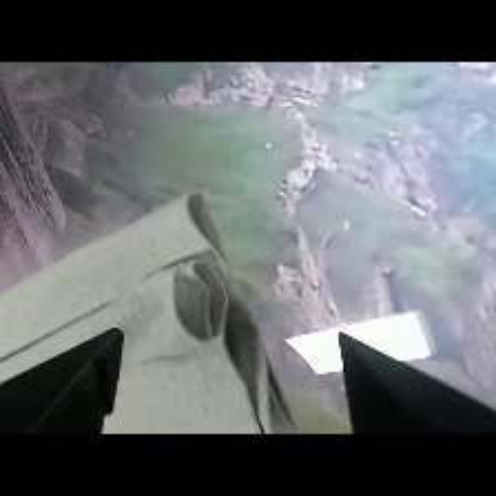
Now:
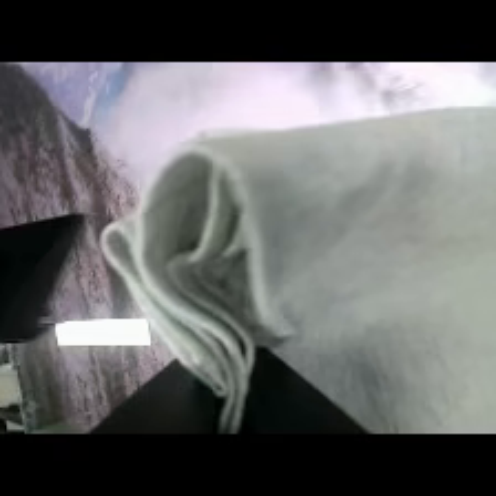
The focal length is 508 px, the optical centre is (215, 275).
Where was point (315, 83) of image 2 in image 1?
out of view
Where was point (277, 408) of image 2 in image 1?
on the gripper
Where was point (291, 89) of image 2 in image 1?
out of view
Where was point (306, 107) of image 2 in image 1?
out of view
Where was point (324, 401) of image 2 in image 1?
on the gripper
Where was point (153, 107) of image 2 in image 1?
out of view
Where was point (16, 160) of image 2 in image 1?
out of view
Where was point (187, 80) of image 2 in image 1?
out of view
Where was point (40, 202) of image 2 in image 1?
out of view
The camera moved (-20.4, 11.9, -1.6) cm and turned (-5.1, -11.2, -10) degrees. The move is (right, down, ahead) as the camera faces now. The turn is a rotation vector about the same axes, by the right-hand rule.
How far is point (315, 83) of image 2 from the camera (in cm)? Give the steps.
Same point in image 1: out of view, so can't triangulate
Estimated depth ≈ 46.8 cm
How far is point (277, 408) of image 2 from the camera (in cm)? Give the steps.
Same point in image 1: it moves with the camera, so can't triangulate
Estimated depth ≈ 13.0 cm
